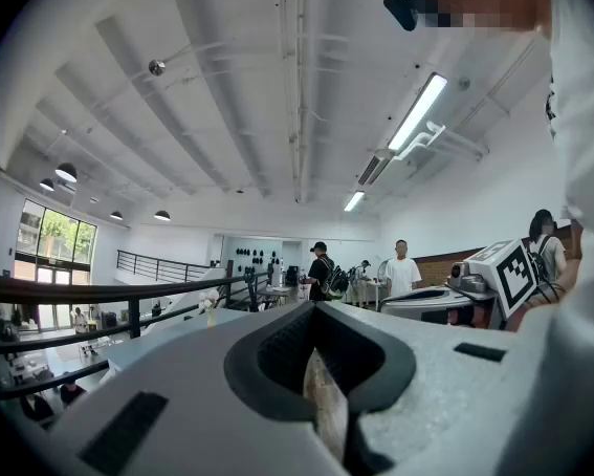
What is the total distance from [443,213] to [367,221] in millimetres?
2941

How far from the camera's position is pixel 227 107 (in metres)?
2.11

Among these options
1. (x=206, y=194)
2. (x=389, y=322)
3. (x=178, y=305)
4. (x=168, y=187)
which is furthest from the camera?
(x=206, y=194)

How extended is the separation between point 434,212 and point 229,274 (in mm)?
5999

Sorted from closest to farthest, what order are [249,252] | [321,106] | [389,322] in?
1. [389,322]
2. [321,106]
3. [249,252]

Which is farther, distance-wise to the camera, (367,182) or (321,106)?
(367,182)

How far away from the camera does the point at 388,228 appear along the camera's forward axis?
4.57 metres

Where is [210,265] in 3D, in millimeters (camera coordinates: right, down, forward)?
(-3217, 1054, 5506)

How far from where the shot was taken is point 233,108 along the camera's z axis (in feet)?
7.15

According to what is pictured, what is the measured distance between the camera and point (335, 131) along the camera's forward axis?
2.36 metres

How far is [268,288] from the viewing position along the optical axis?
300.7cm

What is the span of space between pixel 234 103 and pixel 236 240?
5.78 meters

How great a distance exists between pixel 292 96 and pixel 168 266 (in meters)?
6.66

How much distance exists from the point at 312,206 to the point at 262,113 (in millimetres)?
3555

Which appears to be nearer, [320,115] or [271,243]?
[320,115]

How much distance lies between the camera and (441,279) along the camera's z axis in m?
2.35

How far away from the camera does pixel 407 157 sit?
1.96m

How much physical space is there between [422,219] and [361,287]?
8.256 feet

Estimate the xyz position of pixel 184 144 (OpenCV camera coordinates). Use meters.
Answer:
(-2.690, -2.148, 2.960)

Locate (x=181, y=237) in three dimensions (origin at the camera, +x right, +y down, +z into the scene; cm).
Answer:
(-438.7, 3.8, 536.5)

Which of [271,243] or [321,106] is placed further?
[271,243]

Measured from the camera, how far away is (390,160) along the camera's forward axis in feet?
6.67

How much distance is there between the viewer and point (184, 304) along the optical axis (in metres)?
2.91
